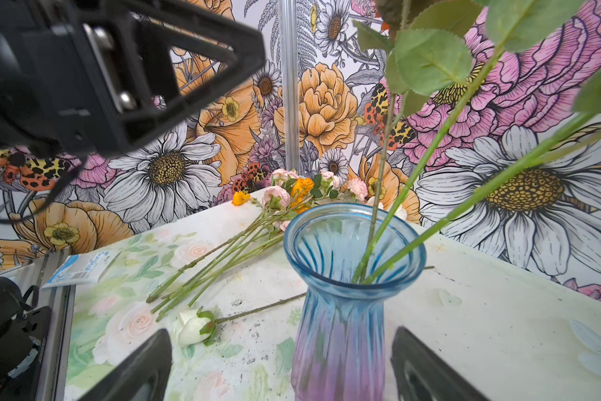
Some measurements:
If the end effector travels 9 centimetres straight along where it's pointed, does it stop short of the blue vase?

yes

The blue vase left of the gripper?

no

